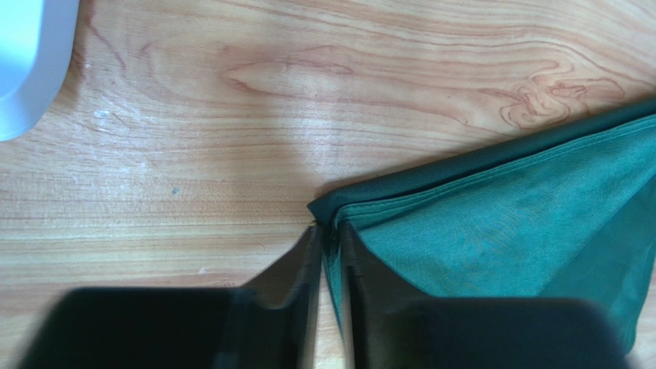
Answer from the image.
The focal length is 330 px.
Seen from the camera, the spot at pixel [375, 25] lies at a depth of 0.129 m.
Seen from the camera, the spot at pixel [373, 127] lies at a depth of 0.144 m.
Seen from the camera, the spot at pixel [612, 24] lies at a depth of 0.163 m.
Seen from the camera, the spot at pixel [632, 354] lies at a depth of 0.304 m.
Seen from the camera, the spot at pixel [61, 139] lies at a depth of 0.111 m.
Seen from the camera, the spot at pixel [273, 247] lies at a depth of 0.151 m.
